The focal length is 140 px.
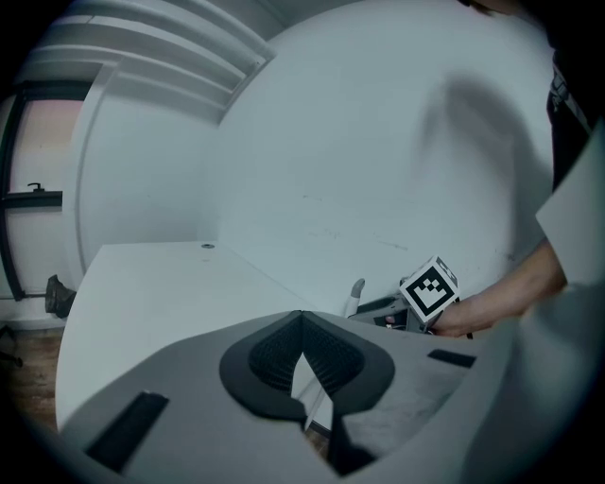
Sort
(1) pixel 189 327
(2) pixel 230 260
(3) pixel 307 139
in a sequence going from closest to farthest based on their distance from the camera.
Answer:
(1) pixel 189 327, (3) pixel 307 139, (2) pixel 230 260

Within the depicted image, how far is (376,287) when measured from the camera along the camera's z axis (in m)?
0.319

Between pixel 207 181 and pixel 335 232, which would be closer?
pixel 335 232

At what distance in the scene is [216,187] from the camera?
0.812 metres

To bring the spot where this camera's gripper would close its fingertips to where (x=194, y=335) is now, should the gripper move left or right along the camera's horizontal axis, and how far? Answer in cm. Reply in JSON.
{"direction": "left", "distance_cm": 22.6}

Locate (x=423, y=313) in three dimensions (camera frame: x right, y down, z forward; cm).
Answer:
(16.3, 9.8, 14.7)

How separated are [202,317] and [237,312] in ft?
0.280

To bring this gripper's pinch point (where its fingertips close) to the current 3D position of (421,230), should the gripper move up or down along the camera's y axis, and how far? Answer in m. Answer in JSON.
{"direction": "up", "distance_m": 0.078}

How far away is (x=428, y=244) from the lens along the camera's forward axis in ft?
0.827

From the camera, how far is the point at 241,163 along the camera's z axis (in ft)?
2.102

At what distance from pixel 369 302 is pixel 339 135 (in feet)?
1.488

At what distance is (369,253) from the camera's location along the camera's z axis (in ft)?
1.080

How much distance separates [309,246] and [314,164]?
0.252 m

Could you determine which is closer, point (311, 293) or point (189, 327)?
point (189, 327)

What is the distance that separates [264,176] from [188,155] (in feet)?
2.782

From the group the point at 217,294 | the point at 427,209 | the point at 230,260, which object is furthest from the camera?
the point at 230,260

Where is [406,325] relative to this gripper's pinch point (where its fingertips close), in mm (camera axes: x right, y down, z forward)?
(154, 79, 66)

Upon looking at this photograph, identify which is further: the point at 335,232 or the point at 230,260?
the point at 230,260

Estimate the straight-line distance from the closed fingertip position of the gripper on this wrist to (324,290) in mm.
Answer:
309

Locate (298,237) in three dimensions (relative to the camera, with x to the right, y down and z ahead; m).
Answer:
(-0.013, -0.012, 0.449)

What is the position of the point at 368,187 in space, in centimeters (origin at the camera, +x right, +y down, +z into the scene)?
(16.3, -13.4, 32.4)

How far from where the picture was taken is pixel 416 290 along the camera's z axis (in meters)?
0.162

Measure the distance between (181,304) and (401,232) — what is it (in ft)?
1.818

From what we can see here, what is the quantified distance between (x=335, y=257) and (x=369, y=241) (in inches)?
3.94

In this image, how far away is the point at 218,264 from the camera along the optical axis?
0.525 metres

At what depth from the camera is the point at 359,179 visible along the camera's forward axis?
335 millimetres

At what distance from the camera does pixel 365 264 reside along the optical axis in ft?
1.098
